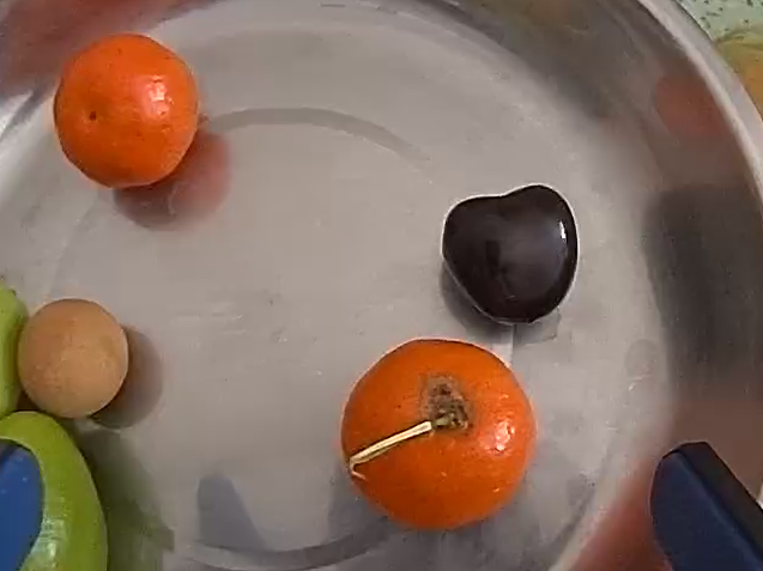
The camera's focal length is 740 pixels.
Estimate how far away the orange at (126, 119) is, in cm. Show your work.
Real size ≈ 3.7 cm
Edges: (126, 34), (126, 187)
Size in pixels = 187 - 34 = 153 px
Distance from the camera = focal length × real size / size in pixels = 740 × 3.7 / 153 = 17.9 cm
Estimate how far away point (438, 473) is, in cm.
12.5
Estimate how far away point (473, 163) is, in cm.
18.0
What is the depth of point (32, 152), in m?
0.20
